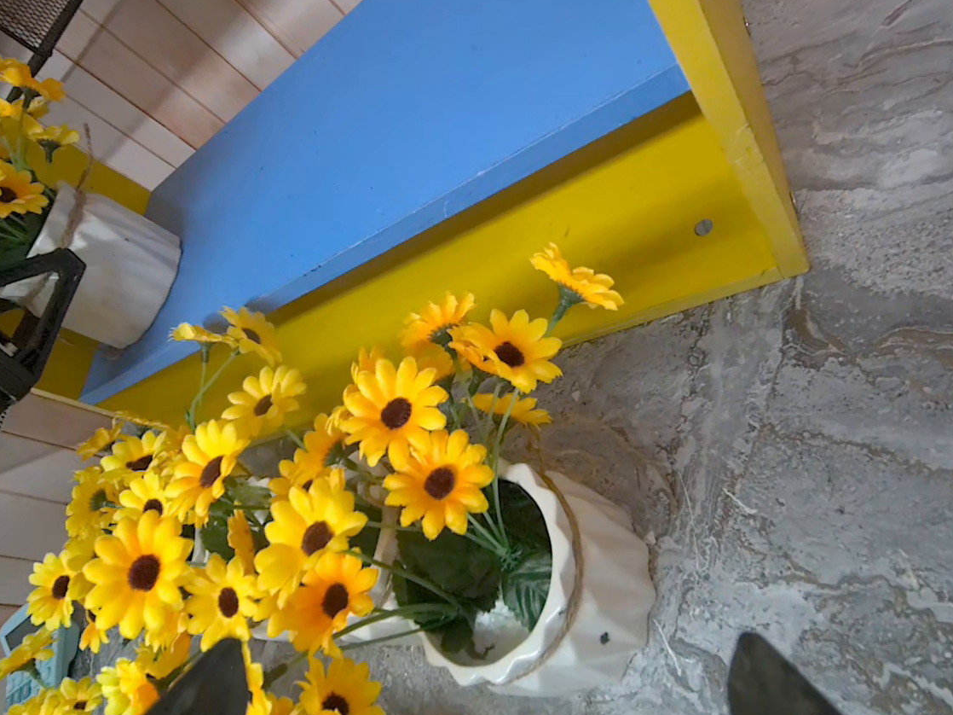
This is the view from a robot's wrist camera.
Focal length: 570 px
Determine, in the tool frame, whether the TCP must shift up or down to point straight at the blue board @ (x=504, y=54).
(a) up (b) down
a
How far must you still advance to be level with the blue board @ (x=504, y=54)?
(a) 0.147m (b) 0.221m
b
